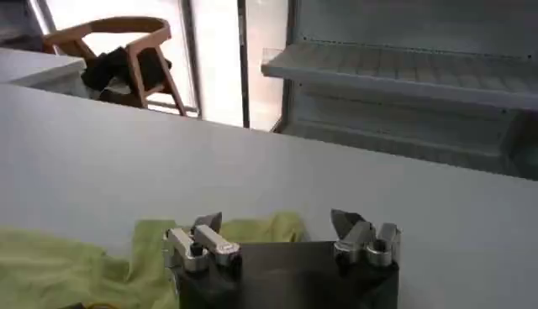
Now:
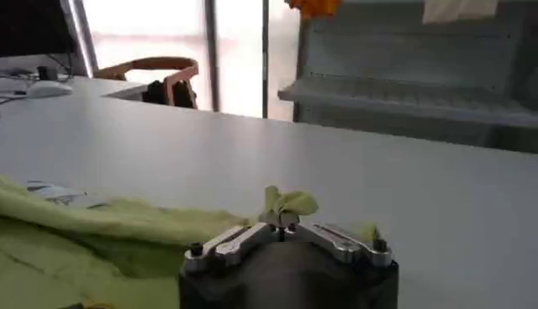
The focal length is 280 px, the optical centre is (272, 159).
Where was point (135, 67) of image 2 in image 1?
[95, 30]
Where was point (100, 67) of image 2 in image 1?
[58, 29]
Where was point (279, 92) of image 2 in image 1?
[263, 67]
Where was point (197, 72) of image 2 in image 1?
[170, 36]
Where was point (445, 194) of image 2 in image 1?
out of view
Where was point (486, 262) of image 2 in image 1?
out of view
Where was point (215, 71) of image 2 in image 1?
[192, 34]
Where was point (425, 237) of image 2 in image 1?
out of view
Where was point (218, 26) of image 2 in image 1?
out of view
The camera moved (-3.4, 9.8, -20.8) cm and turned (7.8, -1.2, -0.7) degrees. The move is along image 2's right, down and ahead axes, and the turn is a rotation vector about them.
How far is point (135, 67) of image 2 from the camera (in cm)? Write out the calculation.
Match in image 1: (95, 30)
Lens distortion: small
With the camera's turn undone = (95, 30) rotated by (-7.8, 1.2, 0.7) degrees = (113, 73)
Parallax in x = 113 − 135 = -22 px
Pixels from centre = 113 − 272 = -159 px
Depth = (focal length × move right − pixels from centre × move ahead) / parallax = (280 × (-3.4) − (-159) × (-20.8)) / (-22) = (-952 − 3307.2) / (-22) = -4259.2 / (-22) = 193.6 cm
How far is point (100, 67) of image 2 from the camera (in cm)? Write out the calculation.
Match in image 1: (58, 29)
Lens distortion: small
With the camera's turn undone = (58, 29) rotated by (-7.8, 1.2, 0.7) degrees = (79, 72)
Parallax in x = 79 − 100 = -21 px
Pixels from centre = 79 − 272 = -193 px
Depth = (focal length × move right − pixels from centre × move ahead) / parallax = (280 × (-3.4) − (-193) × (-20.8)) / (-21) = (-952 − 4014.4) / (-21) = -4966.4 / (-21) = 236.5 cm
